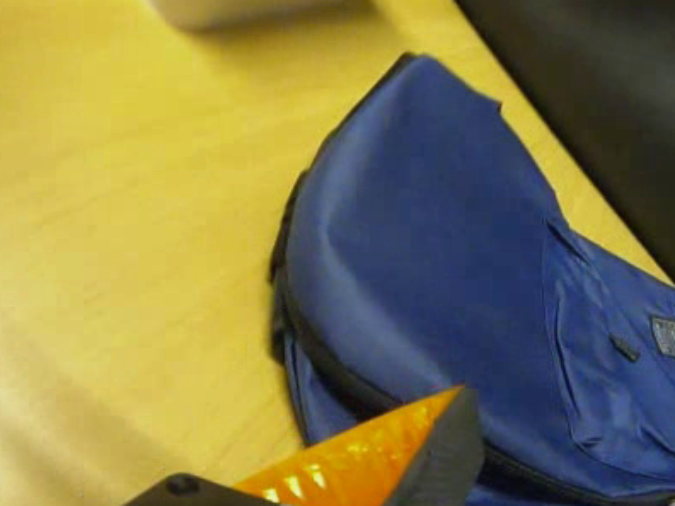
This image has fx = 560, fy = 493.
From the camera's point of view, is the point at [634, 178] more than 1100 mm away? no
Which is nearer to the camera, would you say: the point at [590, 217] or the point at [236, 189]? the point at [236, 189]
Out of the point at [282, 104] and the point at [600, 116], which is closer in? the point at [282, 104]
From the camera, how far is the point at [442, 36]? ~528 mm
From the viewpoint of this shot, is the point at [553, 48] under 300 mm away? no
